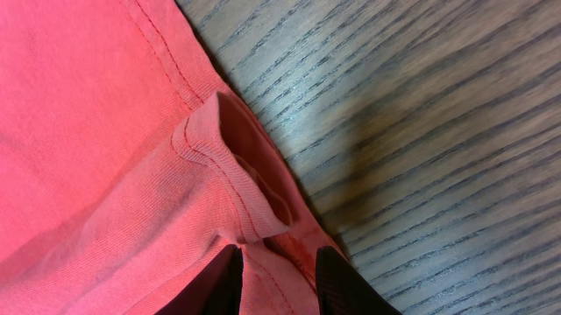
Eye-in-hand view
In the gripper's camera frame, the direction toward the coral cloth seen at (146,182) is up.
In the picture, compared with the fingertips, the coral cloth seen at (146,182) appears higher.
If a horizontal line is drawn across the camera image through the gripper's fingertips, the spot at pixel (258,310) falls below it.
